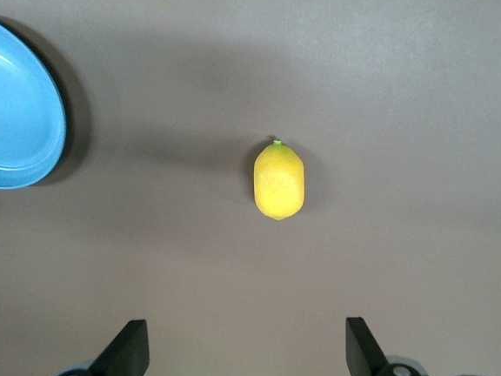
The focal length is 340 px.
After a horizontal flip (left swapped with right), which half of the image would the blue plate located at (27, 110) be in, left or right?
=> Right.
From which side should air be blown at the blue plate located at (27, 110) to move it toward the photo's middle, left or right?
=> Left.
